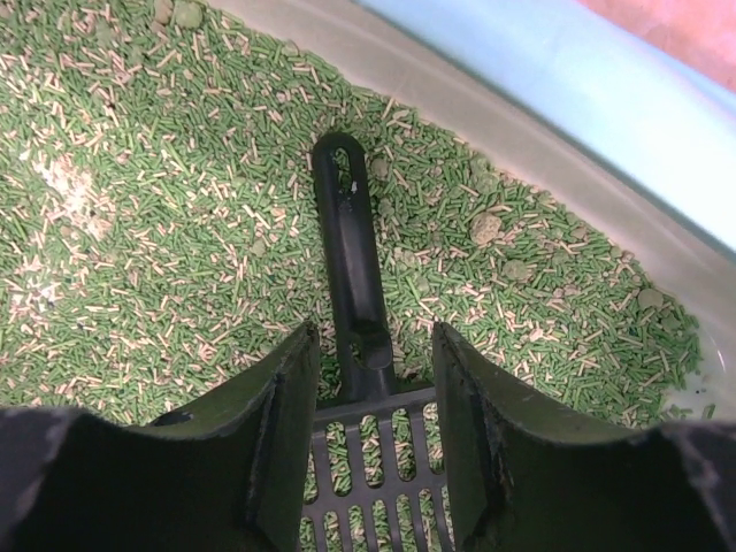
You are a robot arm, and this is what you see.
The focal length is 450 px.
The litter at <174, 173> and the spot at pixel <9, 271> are 10.4 cm apart.
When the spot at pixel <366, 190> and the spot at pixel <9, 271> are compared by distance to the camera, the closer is the spot at pixel <366, 190>.
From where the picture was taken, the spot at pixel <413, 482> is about 21.5 cm away.
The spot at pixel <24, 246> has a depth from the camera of 21.8 cm.
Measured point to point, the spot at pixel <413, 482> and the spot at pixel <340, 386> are 6.0 cm apart.
